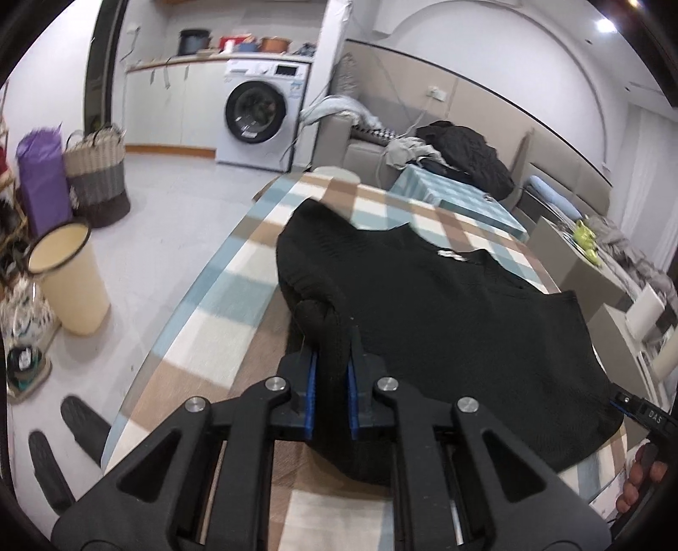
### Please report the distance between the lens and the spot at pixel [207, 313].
Approximately 24cm.

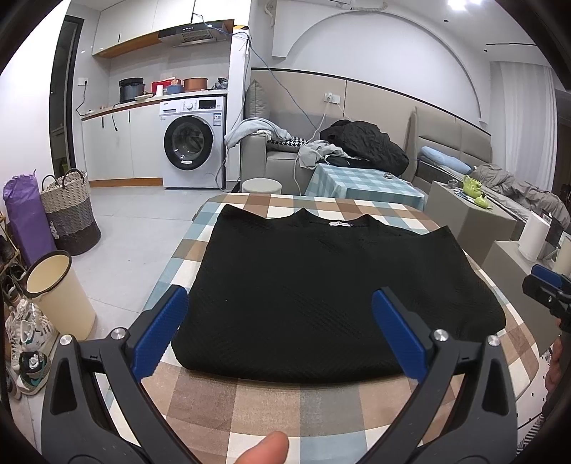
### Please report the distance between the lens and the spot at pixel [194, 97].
Approximately 170cm.

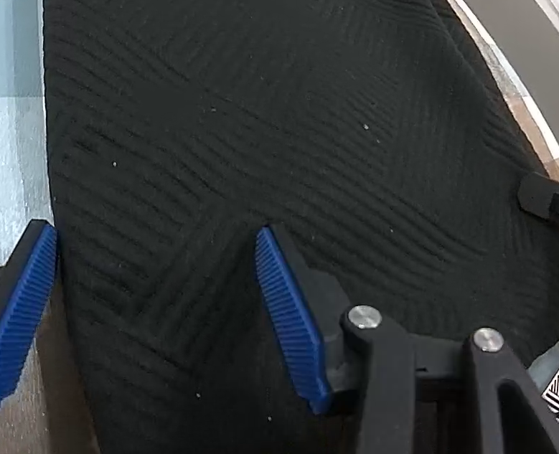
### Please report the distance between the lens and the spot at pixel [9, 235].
Approximately 13cm.

